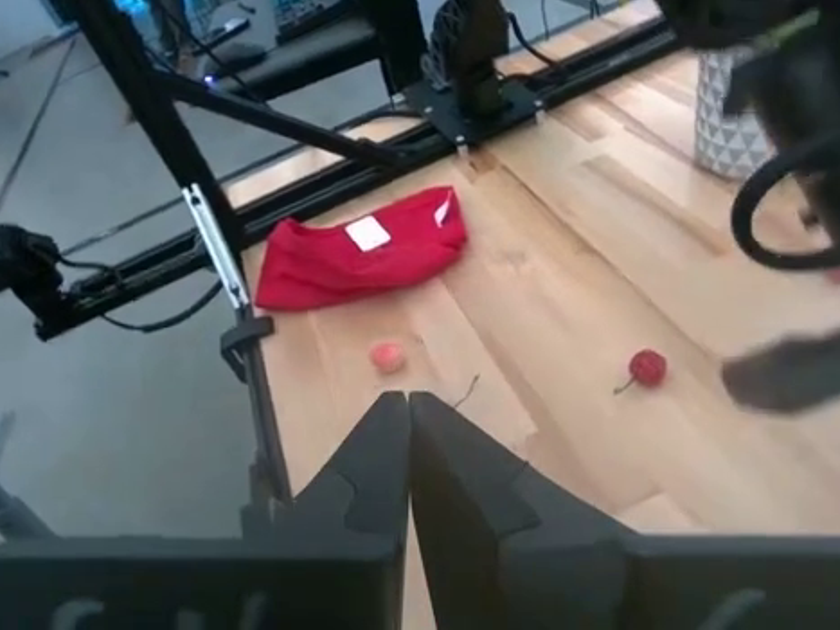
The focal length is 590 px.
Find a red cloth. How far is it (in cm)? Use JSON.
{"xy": [321, 272], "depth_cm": 59.2}
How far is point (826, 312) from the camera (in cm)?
42.7
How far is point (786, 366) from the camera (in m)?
0.233
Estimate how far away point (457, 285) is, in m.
0.576
